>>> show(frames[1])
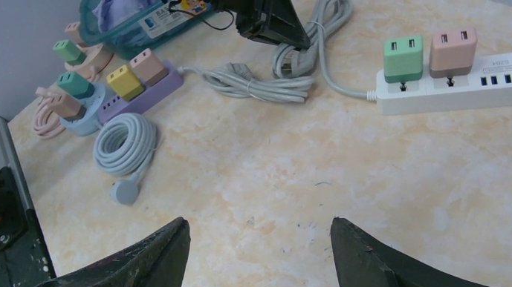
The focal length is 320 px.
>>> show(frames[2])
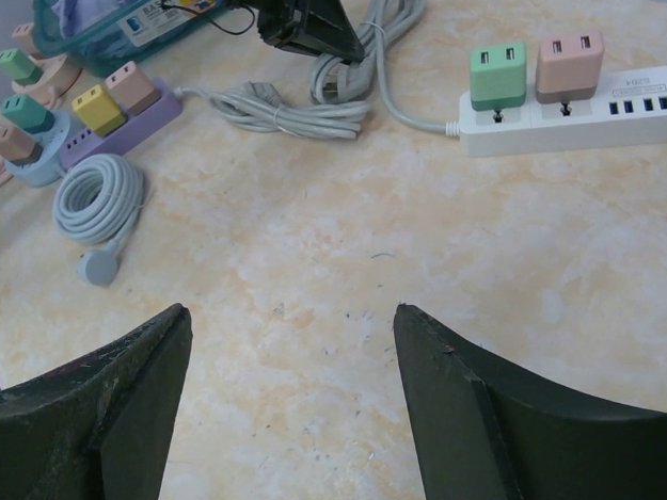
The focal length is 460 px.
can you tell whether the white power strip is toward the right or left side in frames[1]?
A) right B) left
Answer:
A
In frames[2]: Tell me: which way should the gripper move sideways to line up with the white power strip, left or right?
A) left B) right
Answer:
B
